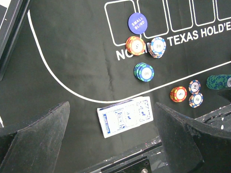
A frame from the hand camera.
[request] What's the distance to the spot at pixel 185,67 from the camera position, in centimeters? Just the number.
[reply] 39.3
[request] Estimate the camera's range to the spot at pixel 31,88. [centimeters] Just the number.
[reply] 28.4
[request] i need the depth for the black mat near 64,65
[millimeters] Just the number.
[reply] 298
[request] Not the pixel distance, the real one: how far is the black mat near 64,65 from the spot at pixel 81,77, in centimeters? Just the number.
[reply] 4.3
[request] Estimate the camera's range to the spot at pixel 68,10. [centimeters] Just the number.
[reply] 28.8
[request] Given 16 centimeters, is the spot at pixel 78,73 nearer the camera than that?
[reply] nope
